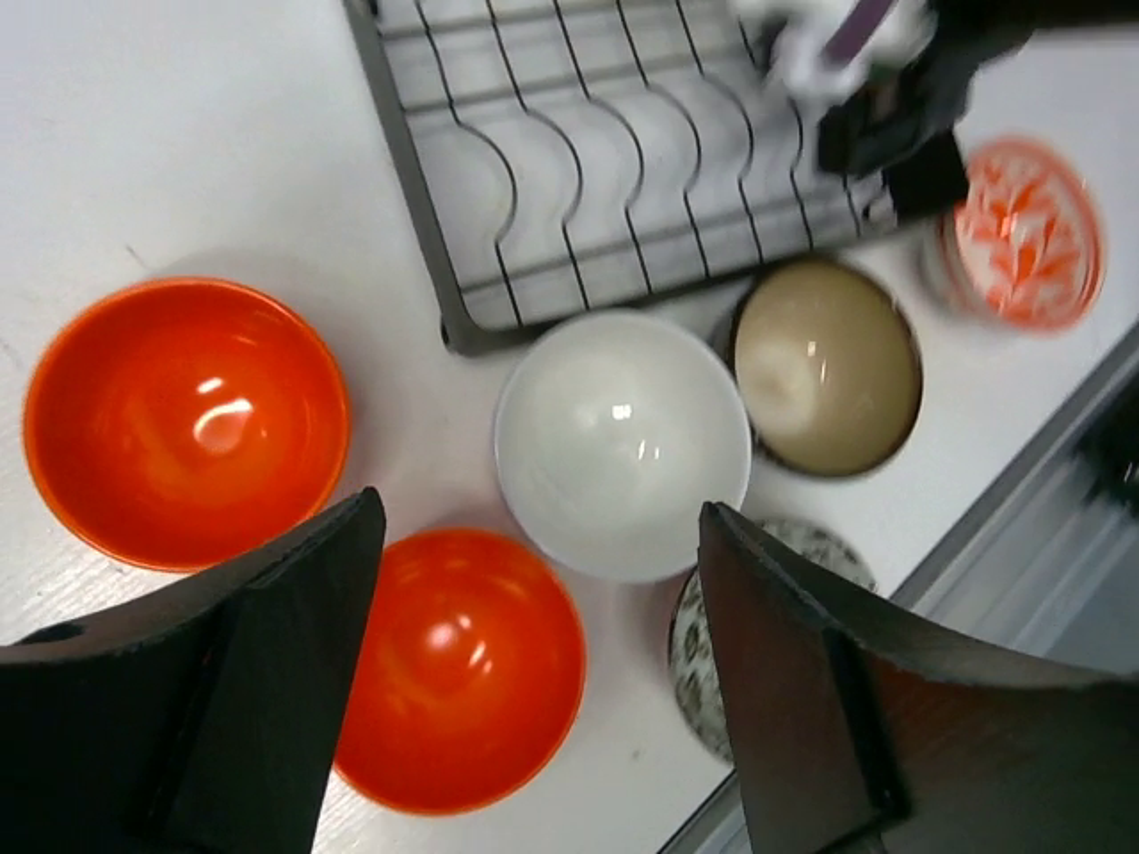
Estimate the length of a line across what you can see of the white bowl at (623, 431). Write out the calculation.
True size: about 11.8 cm
Edge pixels: (540, 547), (702, 341)
Size in pixels = sqrt((702 - 540)^2 + (547 - 341)^2) = 262 px
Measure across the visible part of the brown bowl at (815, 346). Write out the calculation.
True size: about 11.1 cm
Edge pixels: (780, 265), (869, 469)
Size in pixels = sqrt((869 - 780)^2 + (469 - 265)^2) = 223 px
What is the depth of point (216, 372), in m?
0.291
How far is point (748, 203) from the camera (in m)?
0.385
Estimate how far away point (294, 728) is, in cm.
10.4
